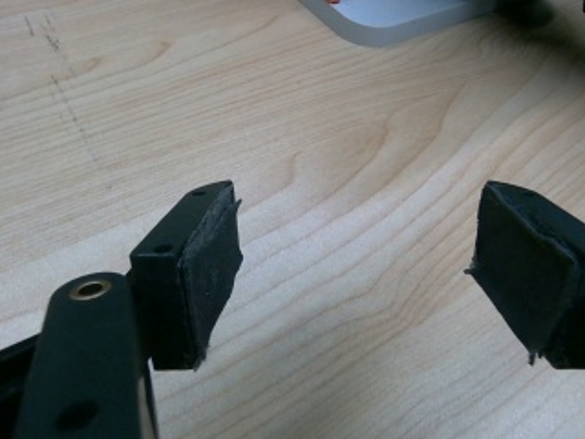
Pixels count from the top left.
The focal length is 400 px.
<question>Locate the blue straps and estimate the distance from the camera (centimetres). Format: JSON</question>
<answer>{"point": null, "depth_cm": null}</answer>
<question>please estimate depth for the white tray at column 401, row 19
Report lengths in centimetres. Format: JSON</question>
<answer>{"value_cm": 22.2}</answer>
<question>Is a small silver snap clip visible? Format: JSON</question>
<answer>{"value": false}</answer>
